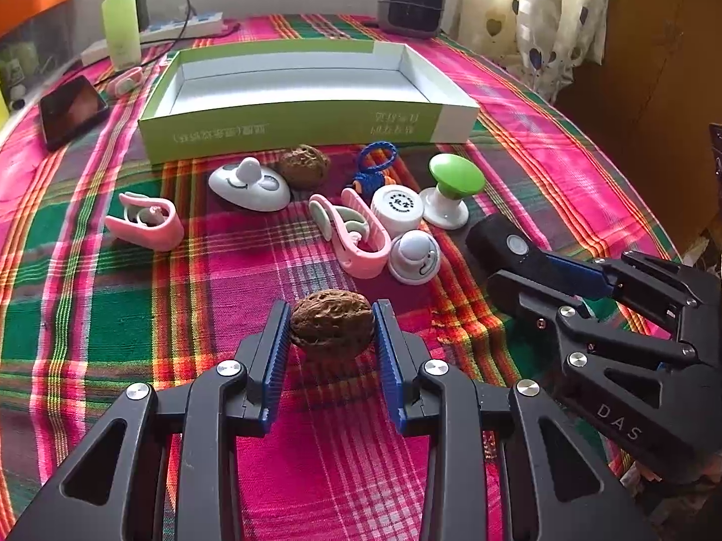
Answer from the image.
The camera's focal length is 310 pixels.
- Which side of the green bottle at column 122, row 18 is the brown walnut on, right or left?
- right
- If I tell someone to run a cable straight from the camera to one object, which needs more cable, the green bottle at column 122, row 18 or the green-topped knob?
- the green bottle
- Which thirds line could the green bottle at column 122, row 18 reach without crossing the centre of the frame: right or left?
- left
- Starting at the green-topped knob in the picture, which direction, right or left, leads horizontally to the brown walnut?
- left
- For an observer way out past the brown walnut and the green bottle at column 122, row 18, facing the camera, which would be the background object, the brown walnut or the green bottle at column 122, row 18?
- the brown walnut
